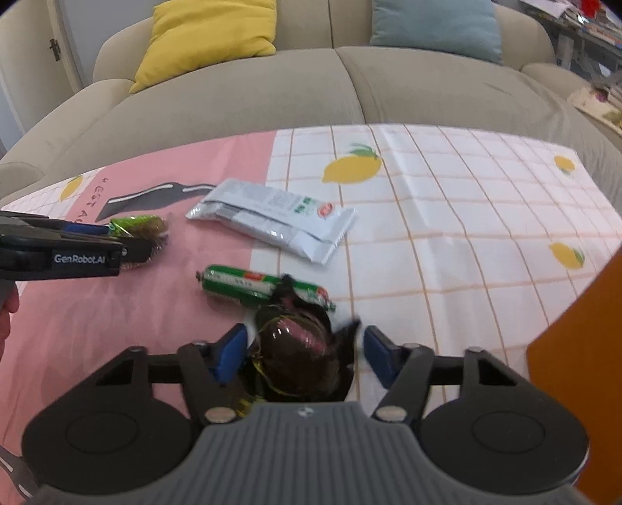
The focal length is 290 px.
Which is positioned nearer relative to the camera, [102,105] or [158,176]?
[158,176]

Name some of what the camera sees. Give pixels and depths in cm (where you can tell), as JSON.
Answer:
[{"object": "green sausage", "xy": [264, 288]}, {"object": "dark wrapped sweet", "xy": [296, 350], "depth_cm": 12.1}]

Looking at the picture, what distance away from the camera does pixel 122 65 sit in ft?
2.533

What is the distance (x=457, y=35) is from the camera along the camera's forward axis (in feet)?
1.950

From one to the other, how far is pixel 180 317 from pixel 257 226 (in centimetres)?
8.9

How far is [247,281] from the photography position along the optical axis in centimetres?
17.8

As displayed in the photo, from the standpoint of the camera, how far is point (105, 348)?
0.174 metres

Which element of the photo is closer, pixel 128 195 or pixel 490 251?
pixel 490 251

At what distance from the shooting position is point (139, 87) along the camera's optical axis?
64.3 centimetres

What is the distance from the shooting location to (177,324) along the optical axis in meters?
0.184

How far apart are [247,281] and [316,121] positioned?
0.971ft

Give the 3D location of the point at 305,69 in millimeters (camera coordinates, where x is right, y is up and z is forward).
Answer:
(-4, 412, 525)

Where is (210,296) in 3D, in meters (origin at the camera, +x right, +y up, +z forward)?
(-0.068, -0.024, 0.197)

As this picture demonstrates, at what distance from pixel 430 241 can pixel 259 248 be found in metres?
0.132

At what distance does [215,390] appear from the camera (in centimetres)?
6.5

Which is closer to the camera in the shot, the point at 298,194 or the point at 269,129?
the point at 298,194

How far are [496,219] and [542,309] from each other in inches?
3.69

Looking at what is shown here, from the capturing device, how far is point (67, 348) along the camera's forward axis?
173 millimetres
